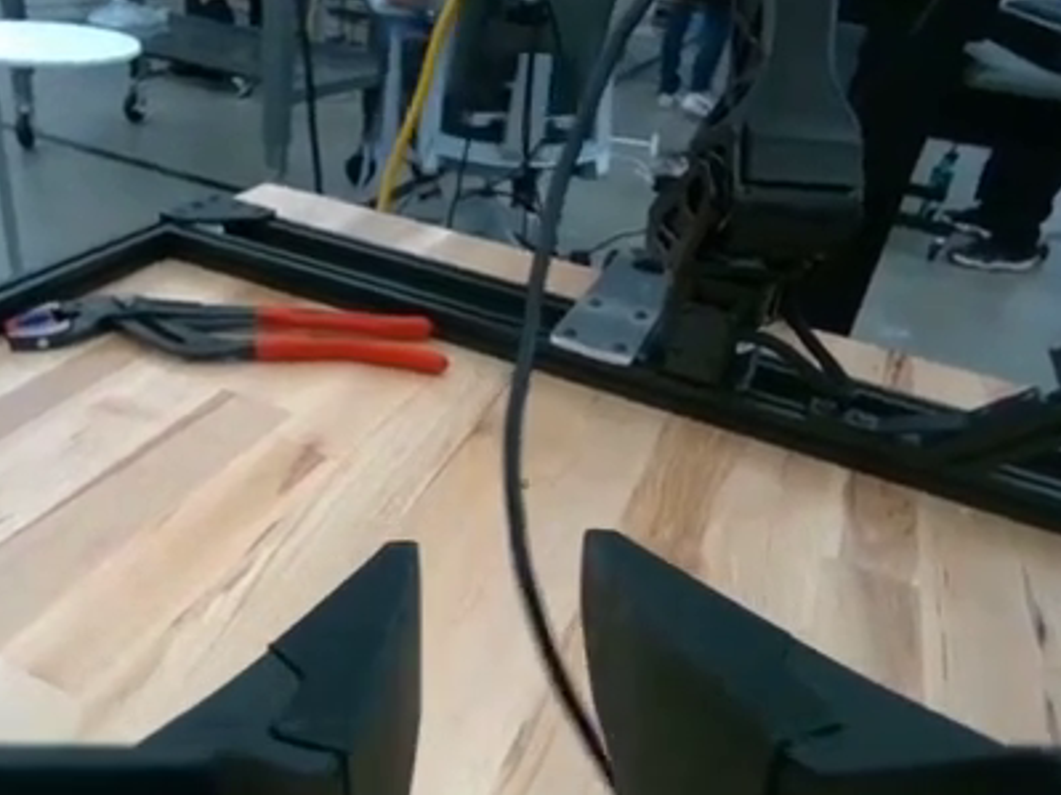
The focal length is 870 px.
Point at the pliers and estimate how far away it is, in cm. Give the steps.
Location: (208, 333)
Edges: (9, 319), (410, 342)
Size in pixels = sqrt((410 - 9)**2 + (342 - 319)**2) = 402 px
Physical size ~ 24.2 cm
Depth = focal length * physical size / size in pixels = 870 * 24.2 / 402 = 52.4 cm
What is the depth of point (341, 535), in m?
0.391
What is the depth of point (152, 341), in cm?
51.4
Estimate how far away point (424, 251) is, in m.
0.679
